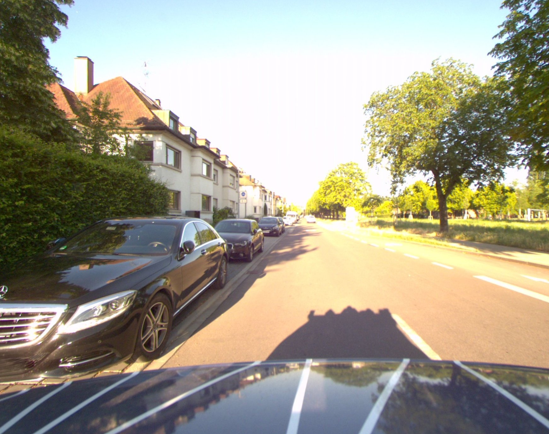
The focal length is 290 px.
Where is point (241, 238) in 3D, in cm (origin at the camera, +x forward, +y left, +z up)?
(990, 101, -72)

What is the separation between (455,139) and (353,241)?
27.0 ft

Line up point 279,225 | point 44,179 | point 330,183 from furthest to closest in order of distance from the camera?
point 330,183, point 279,225, point 44,179

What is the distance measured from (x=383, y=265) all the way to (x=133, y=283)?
7444 millimetres

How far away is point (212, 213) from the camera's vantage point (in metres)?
27.3

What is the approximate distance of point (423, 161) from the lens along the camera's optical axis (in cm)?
1648

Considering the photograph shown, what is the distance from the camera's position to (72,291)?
9.92 ft

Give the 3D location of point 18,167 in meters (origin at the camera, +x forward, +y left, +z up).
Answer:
(6.42, 5.01, 0.99)

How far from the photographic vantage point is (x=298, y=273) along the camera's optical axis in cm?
826

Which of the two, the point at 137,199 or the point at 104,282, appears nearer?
the point at 104,282

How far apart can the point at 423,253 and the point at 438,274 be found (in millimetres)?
4318

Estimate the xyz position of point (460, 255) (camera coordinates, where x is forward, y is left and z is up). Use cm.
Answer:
(999, -699, -146)

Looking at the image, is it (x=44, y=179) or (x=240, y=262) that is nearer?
(x=44, y=179)

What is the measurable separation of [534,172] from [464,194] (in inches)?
2351

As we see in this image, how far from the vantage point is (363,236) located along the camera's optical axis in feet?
65.7

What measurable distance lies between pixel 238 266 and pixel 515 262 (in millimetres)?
8579

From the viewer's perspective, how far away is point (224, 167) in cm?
3296

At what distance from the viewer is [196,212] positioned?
2262 cm

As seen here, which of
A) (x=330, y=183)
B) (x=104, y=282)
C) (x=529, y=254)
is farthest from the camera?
(x=330, y=183)

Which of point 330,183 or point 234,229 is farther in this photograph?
point 330,183

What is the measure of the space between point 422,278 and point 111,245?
6.69 meters

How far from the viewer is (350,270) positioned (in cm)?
831

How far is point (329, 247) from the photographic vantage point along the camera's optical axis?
14.3m
